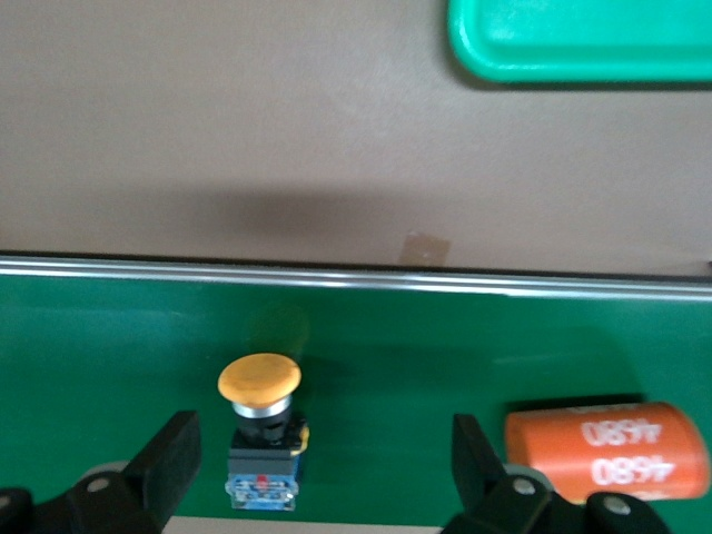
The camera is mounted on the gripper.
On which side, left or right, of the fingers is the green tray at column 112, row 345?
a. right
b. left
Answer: b. left
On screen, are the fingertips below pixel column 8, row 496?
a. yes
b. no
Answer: b. no
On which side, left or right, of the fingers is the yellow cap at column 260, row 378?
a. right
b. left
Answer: b. left
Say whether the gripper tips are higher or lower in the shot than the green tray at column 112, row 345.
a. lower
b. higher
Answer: a. lower
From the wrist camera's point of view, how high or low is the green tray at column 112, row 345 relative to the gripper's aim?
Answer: 0.5in up
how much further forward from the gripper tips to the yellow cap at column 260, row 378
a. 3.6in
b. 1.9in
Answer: b. 1.9in
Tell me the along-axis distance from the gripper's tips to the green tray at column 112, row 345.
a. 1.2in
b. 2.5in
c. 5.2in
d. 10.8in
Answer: b. 2.5in
